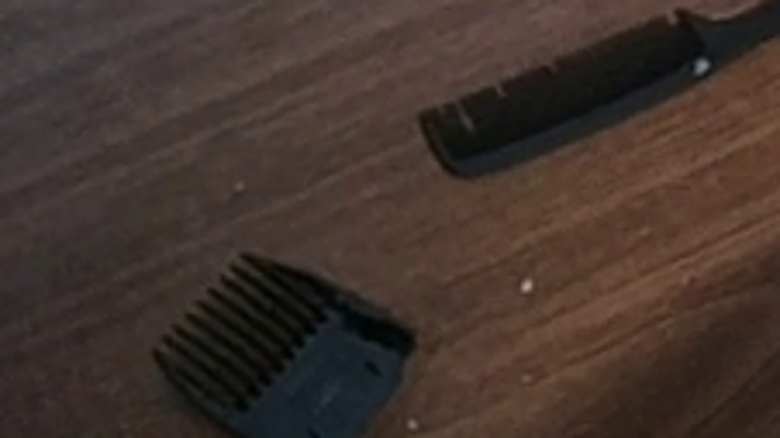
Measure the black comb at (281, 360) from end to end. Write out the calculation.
True size ≈ 5.1 cm
Opposite edges: (231, 433), (334, 286)
Size in the image = sqrt((334 - 231)^2 + (433 - 286)^2) = 179 px
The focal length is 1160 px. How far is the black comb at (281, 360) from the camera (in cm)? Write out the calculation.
Depth = focal length * true size / size in the image = 1160 * 5.1 / 179 = 33.1 cm
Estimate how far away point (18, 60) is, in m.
0.355
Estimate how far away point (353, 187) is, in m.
0.347
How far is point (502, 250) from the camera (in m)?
0.344
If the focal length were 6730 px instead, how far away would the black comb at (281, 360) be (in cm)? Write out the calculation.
Depth = focal length * true size / size in the image = 6730 * 5.1 / 179 = 191.7 cm
